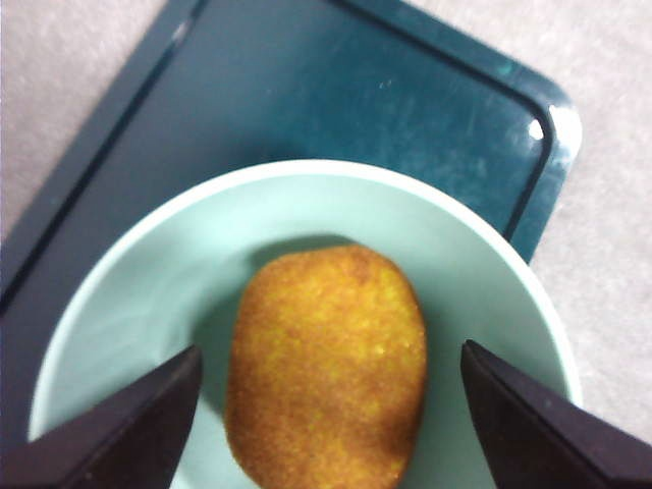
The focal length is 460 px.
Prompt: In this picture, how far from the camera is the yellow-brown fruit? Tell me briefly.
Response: The camera is 11.7 cm from the yellow-brown fruit.

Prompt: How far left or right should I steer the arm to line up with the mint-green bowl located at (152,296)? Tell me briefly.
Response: 4.9 cm to the left or so.

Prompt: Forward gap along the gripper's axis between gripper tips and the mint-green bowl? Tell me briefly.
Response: Around 0.6 cm to go.

